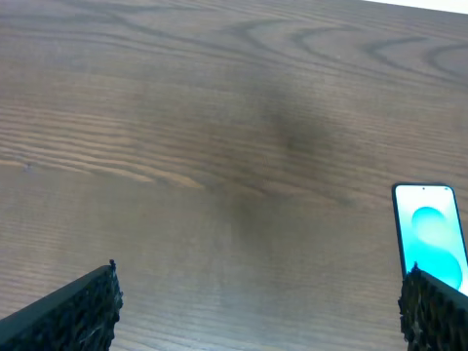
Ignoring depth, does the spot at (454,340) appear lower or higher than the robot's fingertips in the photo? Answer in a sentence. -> In the photo, the spot at (454,340) appears lower than the robot's fingertips.
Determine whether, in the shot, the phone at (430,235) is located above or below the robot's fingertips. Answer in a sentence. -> In the shot, the phone at (430,235) is above the robot's fingertips.
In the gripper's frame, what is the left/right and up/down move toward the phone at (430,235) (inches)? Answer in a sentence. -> To line the gripper up with the phone at (430,235) in its own frame, it should move 7.6 in to the right and 5.9 in down.
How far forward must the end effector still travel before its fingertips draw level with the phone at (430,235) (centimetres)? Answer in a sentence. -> The fingertips would draw level with the phone at (430,235) after a forward move of 22.8 cm.
